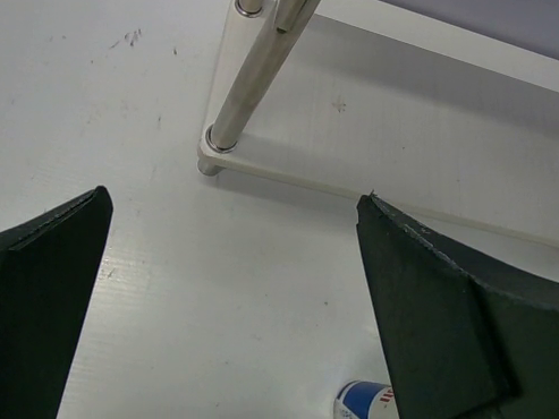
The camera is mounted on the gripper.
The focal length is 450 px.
### What's the camera depth reading for the can, in millimeters?
It's about 365mm away.

### How far laterally do the gripper fingers have to travel to be aligned with the can, in millimeters?
I'd say 98mm to the right.

